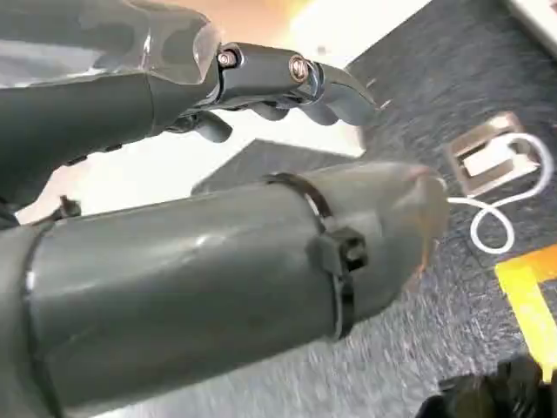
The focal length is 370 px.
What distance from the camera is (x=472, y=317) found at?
2.019 ft

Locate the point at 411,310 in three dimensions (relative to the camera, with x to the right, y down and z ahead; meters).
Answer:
(0.248, 0.190, 0.697)

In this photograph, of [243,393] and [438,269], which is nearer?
[438,269]

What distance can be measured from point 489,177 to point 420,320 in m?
0.28

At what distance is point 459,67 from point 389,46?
217 millimetres

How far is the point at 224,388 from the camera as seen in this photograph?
1.03 m

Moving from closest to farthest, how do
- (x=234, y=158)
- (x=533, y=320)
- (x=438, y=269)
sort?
(x=533, y=320) < (x=438, y=269) < (x=234, y=158)

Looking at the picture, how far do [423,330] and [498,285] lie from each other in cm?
15.2

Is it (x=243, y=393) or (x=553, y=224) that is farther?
(x=243, y=393)

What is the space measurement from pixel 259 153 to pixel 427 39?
565 mm

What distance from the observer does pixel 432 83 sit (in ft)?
2.59

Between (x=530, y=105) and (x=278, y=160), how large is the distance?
0.64 metres

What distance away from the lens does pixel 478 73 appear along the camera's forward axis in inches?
28.22

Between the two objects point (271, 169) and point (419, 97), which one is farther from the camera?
point (271, 169)

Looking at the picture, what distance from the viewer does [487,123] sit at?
677mm

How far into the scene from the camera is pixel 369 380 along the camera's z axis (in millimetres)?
722

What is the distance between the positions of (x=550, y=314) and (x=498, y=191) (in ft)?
0.69

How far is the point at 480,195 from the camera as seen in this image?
65.6 cm

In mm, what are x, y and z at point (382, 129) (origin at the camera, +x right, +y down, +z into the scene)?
(239, -183, 860)

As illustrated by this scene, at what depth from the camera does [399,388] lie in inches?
26.56

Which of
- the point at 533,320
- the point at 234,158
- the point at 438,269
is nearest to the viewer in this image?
the point at 533,320

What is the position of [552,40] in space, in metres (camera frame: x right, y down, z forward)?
(0.447, -0.275, 0.607)

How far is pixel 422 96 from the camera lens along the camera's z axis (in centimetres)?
80.1
